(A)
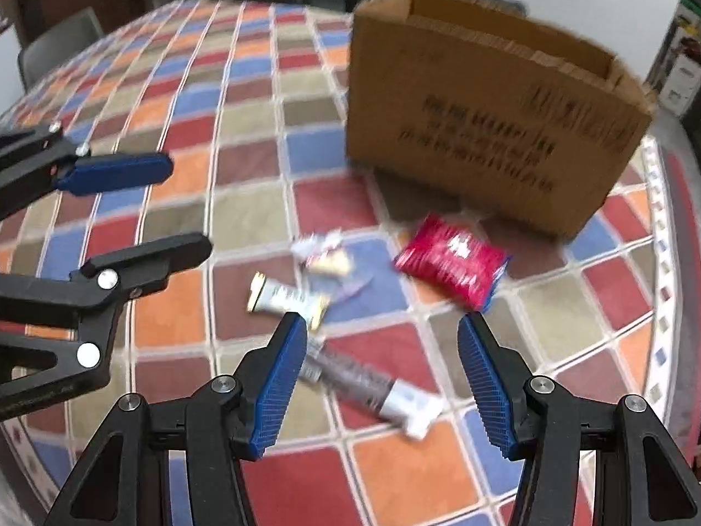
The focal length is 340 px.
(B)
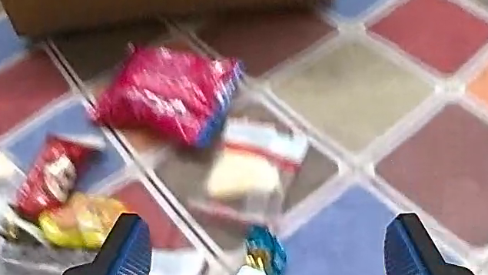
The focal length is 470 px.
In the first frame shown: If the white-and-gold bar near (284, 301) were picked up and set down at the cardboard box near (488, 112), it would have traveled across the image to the right.
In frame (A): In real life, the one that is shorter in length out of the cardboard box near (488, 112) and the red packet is the red packet.
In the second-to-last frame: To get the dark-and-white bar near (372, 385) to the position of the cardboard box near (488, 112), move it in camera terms 8.1 cm to the right, 17.6 cm up and 3.2 cm forward.
